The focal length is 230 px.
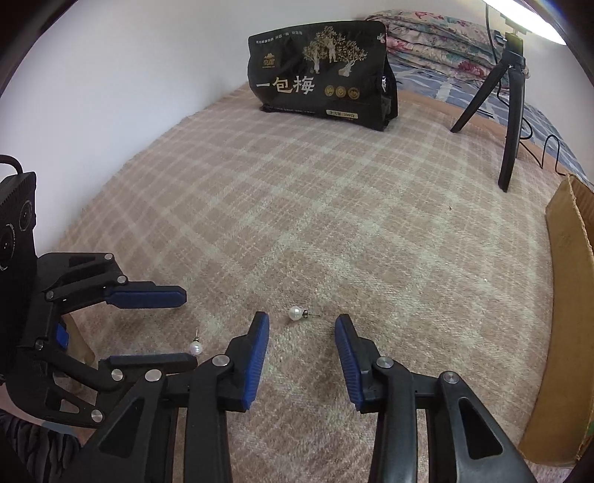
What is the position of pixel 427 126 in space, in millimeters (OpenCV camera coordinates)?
(184, -187, 247)

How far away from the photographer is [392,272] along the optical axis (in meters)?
0.138

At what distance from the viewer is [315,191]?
0.193 metres

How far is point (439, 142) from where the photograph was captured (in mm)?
222

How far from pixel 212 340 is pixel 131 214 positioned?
0.219 metres

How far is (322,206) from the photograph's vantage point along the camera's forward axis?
0.591 ft

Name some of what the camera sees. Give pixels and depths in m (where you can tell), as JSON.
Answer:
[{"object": "shallow cardboard box", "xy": [568, 297]}, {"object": "black printed bag", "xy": [319, 70], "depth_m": 0.234}]

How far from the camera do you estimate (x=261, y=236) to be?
0.173 metres

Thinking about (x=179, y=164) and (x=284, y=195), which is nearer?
(x=284, y=195)

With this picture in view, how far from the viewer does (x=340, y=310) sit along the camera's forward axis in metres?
0.131

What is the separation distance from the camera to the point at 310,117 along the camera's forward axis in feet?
0.957

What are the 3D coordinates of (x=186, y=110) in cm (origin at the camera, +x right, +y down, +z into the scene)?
(-26.3, -34.6, 40.4)

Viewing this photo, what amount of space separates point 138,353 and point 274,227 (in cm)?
15.0

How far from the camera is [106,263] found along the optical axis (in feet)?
0.409

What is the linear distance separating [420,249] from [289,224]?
100mm

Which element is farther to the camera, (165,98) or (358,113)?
(165,98)

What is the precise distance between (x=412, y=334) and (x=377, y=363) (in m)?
0.055

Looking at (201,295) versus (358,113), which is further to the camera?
(358,113)
